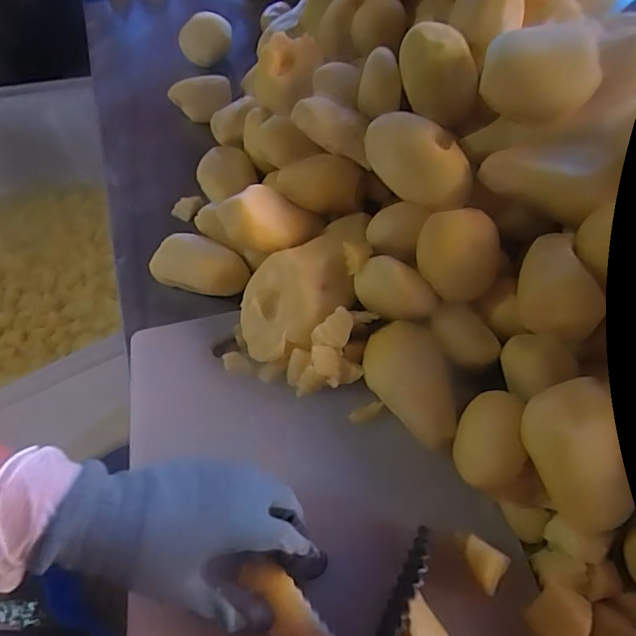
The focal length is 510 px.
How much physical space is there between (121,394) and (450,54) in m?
0.535

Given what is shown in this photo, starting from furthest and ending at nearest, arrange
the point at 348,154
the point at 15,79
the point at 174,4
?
1. the point at 15,79
2. the point at 174,4
3. the point at 348,154

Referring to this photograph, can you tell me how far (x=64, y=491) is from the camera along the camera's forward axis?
0.873 feet

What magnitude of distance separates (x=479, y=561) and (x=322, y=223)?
28.6cm

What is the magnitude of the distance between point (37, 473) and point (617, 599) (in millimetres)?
336

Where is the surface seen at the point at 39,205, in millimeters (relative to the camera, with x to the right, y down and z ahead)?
(-627, -254, 1144)

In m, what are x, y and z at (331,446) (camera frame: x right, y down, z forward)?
(0.010, 0.096, 0.380)

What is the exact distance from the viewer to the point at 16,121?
104.5cm

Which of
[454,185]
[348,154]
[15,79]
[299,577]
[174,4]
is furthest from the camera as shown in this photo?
[15,79]

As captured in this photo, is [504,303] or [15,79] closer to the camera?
[504,303]

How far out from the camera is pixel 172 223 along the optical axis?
52.7 centimetres

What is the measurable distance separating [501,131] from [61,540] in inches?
15.71

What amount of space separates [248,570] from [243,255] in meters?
0.253

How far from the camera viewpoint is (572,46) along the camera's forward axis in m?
0.339

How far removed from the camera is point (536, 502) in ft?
1.092

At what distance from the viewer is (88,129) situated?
1043 millimetres

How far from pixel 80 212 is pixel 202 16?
636 millimetres

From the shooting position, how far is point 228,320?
0.443 m

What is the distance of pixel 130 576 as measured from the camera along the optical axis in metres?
0.265

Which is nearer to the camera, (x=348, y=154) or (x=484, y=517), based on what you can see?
(x=484, y=517)

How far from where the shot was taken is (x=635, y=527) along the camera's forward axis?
0.985 ft

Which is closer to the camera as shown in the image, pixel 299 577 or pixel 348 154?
pixel 299 577

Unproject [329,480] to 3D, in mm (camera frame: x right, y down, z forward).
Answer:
(9, 118, 367)
